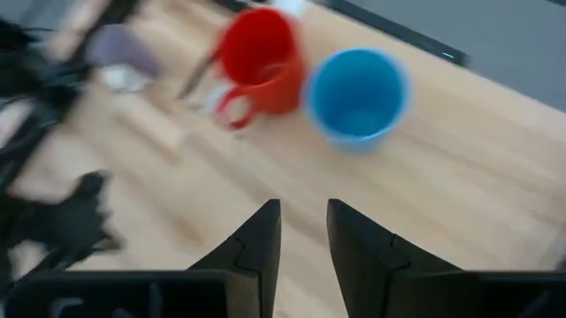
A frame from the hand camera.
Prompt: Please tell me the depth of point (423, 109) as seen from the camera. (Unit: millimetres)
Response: about 311 mm

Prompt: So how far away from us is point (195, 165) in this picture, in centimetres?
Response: about 54.2 cm

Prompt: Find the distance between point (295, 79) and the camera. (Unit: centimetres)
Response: about 29.3 cm

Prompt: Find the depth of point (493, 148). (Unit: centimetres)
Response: about 28.6 cm

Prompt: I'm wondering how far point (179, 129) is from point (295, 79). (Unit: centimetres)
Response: about 35.2 cm

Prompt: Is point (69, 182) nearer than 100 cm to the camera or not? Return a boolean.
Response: true

